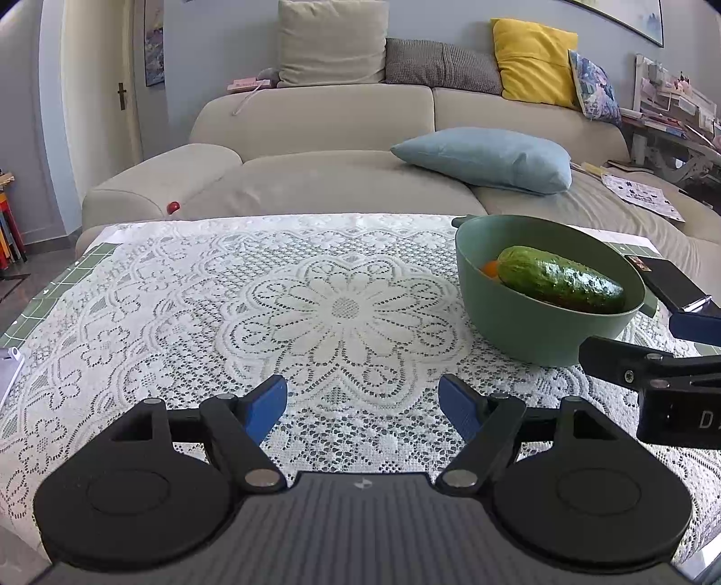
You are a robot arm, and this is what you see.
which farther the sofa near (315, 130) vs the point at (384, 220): sofa near (315, 130)
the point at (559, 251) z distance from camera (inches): 13.4
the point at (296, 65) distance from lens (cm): 108.6
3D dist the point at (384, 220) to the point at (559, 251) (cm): 29.4
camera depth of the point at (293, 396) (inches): 9.9
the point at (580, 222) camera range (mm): 622
